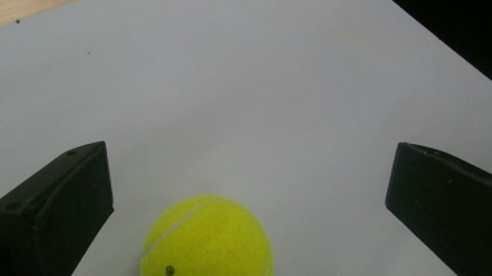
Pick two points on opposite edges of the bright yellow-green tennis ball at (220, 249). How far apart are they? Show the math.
True span ≈ 5.9 cm
Edge pixels: (144, 249), (271, 249)
Span in pixels = 271 − 144 = 127 px
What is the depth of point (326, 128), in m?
0.248
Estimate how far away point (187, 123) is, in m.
0.214
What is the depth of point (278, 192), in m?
0.210
